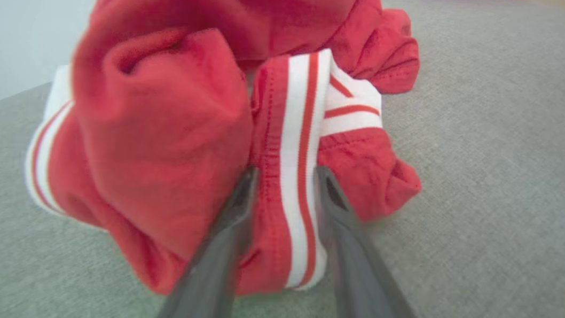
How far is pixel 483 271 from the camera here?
107 millimetres

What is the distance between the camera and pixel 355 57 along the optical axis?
6.02 inches

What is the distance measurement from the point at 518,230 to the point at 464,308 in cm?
5.2

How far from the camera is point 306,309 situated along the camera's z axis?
98 mm

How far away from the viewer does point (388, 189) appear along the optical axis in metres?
0.104

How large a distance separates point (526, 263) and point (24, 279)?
219 millimetres

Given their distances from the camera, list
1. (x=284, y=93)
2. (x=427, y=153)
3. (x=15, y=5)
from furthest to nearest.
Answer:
(x=15, y=5) → (x=427, y=153) → (x=284, y=93)

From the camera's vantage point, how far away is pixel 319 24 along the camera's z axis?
0.432ft

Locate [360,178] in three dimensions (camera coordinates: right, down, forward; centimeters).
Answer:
(3.2, 0.8, 10.6)

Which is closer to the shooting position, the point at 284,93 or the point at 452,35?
the point at 284,93

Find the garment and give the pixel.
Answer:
(165, 123)

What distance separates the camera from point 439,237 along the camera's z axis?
0.382ft

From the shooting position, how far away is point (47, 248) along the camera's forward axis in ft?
0.367

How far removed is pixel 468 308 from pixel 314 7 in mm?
147

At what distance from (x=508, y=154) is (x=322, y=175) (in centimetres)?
12.9

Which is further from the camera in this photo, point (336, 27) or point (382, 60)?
point (382, 60)

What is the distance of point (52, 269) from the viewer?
0.347ft

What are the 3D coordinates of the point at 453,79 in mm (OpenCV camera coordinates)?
(131, -61, 195)
